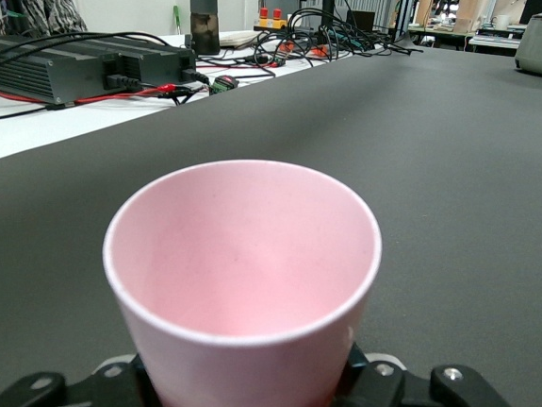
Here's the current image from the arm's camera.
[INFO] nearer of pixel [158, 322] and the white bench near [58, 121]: pixel [158, 322]
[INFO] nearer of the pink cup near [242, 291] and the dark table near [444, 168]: pink cup
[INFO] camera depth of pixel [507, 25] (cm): 255.8
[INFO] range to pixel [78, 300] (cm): 18.0
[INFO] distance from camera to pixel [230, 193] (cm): 12.4
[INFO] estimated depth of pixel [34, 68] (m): 0.467
